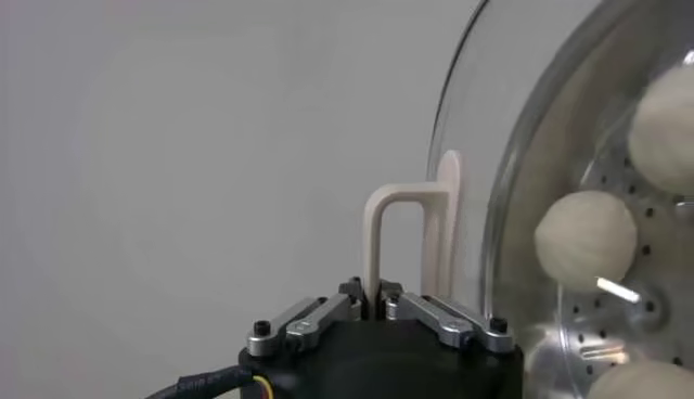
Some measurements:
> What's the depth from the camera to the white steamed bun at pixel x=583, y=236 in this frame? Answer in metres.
0.256
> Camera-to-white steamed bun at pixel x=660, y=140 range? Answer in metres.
0.194
